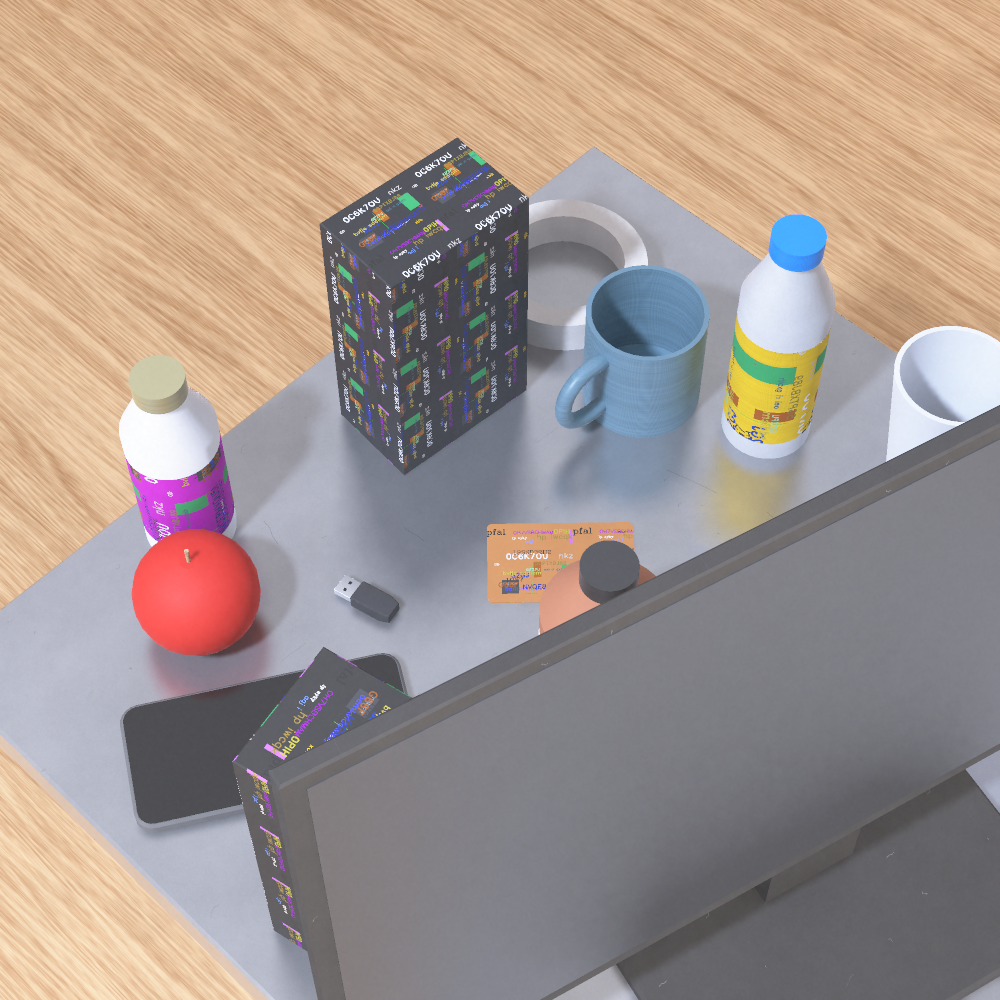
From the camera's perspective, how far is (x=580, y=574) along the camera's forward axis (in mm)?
1001

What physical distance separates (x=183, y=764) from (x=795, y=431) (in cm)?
40.7

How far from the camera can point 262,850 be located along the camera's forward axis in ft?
3.141

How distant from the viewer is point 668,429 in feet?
4.013

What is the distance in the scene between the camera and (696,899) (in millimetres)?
948

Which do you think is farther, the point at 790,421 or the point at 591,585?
the point at 790,421

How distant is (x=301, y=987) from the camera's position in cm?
103.0

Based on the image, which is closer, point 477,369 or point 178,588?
point 178,588

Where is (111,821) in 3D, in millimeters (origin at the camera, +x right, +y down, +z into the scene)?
(-208, 172, 1083)

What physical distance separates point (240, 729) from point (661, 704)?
409 mm

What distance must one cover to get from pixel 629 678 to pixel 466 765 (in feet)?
0.219

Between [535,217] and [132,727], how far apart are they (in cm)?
42.3

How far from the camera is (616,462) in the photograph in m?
1.214

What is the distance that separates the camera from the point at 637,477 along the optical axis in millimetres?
1208

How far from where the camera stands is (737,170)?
2.329 metres

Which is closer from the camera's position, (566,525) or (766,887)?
(766,887)

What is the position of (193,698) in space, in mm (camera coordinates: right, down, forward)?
(-169, 110, 1115)
